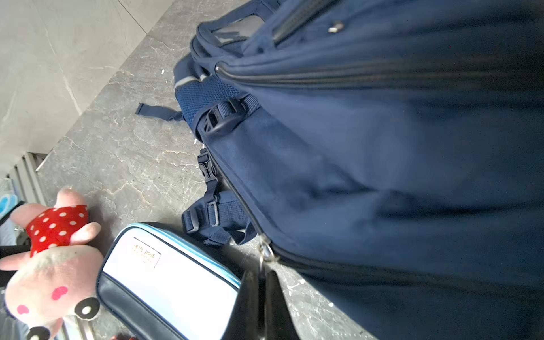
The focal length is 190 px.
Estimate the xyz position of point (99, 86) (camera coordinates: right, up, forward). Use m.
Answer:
(-0.459, 0.221, 0.542)

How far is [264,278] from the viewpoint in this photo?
9.0cm

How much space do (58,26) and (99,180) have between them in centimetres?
35.2

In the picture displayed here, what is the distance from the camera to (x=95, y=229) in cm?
32.4

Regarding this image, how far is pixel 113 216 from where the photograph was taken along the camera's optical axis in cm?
35.3

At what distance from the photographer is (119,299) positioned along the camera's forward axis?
24.9 centimetres

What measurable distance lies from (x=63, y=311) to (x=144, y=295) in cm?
13.8

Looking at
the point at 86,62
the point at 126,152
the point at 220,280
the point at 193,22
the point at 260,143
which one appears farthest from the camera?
the point at 86,62

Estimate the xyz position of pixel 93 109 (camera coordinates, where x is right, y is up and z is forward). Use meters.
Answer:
(-0.416, 0.140, 0.472)

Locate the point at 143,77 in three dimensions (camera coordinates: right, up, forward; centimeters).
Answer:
(-27.6, 20.1, 44.6)

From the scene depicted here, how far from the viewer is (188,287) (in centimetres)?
23.3

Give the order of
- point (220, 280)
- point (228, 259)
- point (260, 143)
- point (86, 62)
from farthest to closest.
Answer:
point (86, 62) → point (228, 259) → point (220, 280) → point (260, 143)

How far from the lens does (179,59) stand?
1.386ft

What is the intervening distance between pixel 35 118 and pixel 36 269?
0.424 metres

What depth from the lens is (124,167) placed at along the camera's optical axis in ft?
1.248

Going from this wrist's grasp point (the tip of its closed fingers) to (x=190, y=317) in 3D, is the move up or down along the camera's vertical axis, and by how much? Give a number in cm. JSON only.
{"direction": "down", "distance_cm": 11.0}

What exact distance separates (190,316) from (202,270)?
46 mm

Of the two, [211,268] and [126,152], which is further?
[126,152]

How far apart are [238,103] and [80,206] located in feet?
1.180

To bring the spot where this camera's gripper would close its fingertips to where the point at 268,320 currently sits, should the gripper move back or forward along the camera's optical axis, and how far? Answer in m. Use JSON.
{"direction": "back", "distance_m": 0.030}

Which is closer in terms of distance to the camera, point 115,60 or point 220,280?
point 220,280

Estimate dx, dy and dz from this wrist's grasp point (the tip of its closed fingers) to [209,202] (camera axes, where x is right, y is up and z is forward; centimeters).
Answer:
(-6.4, 1.2, 14.3)

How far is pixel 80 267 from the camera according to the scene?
283 mm

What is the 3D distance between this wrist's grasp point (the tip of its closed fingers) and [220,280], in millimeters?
156

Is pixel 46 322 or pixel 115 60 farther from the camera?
pixel 115 60

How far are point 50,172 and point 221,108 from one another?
538 millimetres

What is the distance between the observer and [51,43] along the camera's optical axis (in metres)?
0.438
